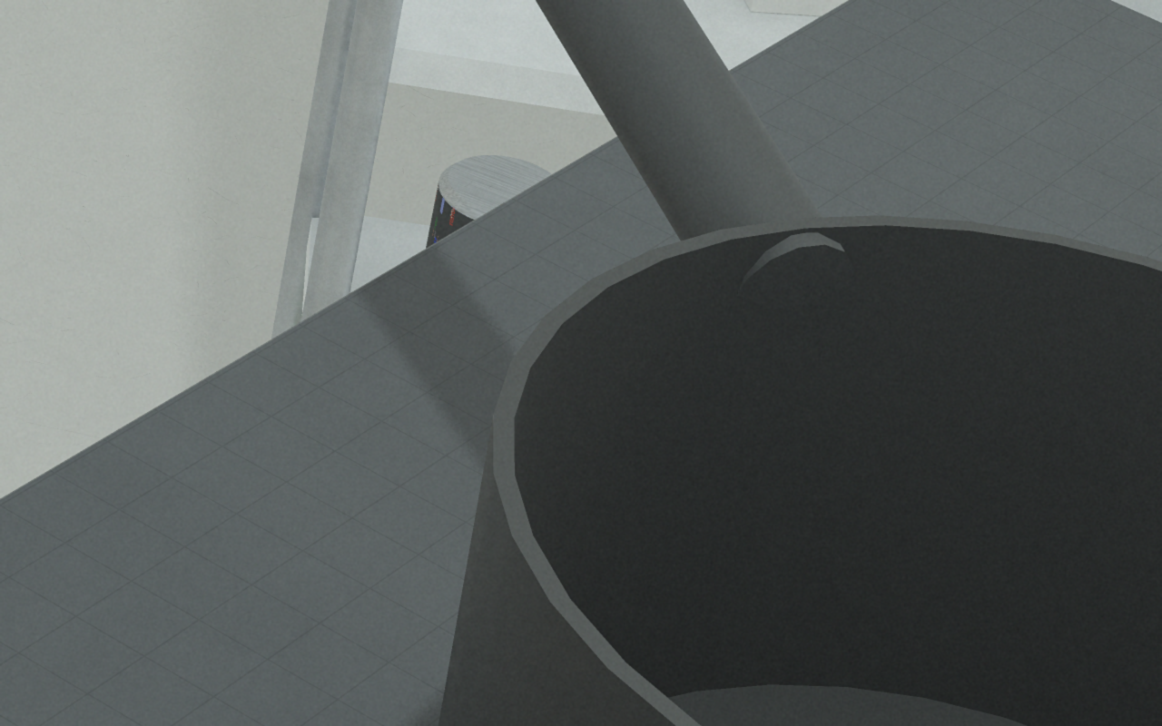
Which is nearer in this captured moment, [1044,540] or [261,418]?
[1044,540]

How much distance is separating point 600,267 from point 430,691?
0.152 m

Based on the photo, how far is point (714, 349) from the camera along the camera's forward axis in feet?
1.986

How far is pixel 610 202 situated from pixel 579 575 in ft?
0.637

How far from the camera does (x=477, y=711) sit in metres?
0.532

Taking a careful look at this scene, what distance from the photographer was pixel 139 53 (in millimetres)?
2712

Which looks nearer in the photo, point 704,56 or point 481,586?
point 481,586

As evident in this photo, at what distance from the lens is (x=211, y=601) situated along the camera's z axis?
0.650 m

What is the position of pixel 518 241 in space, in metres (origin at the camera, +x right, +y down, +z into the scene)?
(-0.013, -0.025, 0.771)

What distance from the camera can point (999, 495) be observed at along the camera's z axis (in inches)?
25.06

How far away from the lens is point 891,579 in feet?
2.117

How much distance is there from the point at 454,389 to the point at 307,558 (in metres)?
0.066

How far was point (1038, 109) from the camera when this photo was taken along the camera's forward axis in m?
0.865

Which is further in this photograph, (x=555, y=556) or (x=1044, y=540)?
(x=1044, y=540)

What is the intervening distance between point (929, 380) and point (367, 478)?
11.7 cm

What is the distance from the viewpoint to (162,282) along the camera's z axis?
2459mm

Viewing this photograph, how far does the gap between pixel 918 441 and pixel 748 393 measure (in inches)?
1.34

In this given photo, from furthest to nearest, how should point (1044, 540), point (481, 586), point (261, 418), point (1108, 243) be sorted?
point (1108, 243)
point (261, 418)
point (1044, 540)
point (481, 586)

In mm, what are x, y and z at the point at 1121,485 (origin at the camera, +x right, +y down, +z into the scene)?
(89, 20, 631)

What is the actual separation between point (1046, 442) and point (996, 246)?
38mm

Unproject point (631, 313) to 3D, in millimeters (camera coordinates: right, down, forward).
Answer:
(8, -8, 584)

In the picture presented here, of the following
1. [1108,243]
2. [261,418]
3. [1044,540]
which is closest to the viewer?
[1044,540]

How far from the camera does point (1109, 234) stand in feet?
2.693
